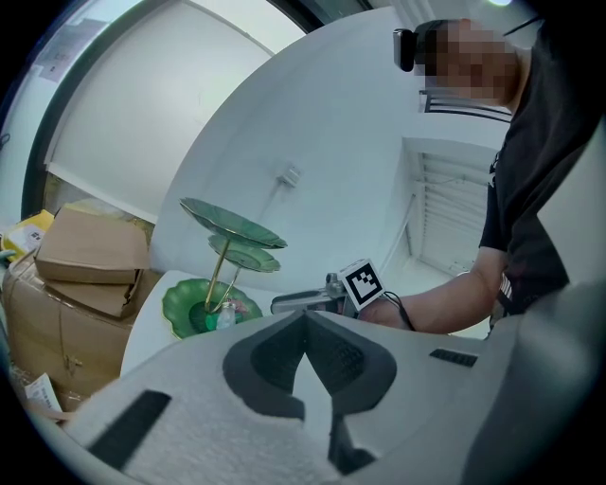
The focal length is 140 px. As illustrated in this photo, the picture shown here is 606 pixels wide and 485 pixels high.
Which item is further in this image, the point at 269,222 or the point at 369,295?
the point at 269,222

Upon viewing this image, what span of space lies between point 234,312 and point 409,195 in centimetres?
240.8

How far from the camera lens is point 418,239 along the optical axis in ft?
10.388

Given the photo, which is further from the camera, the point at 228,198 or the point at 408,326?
the point at 228,198

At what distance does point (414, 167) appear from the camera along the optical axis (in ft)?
4.614

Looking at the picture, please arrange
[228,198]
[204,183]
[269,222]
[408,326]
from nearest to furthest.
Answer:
[408,326], [204,183], [228,198], [269,222]

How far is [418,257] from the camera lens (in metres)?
4.283

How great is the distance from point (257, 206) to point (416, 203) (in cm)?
261.4

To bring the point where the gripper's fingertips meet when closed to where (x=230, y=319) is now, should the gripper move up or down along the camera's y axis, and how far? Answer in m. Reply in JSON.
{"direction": "down", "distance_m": 0.128}

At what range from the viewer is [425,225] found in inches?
107.31

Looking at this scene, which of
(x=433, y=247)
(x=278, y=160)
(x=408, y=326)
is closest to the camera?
(x=408, y=326)

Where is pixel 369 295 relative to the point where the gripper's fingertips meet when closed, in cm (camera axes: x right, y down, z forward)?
(10.0, 3.8, 9.9)

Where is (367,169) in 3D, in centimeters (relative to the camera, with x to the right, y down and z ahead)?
(46.3, -49.5, 90.6)

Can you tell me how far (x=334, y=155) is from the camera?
0.690 meters

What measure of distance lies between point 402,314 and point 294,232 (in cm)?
57.5

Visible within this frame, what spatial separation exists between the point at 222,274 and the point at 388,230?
5.764 ft

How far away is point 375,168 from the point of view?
3.152ft

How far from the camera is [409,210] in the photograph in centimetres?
190.4

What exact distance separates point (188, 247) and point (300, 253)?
53.2 cm

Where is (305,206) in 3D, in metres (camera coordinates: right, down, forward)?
(0.014, -0.157, 0.695)

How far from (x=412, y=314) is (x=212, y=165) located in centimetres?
63.7

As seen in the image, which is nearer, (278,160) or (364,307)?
(364,307)

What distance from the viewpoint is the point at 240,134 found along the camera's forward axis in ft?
1.324

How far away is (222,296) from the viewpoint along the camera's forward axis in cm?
35.4

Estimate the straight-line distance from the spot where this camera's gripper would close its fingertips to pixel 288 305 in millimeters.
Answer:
133

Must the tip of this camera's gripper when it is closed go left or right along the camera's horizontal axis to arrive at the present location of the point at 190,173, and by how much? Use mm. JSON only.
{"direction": "left", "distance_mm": 354}

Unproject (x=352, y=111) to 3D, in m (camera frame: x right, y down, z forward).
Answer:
(0.292, -0.745, 0.644)
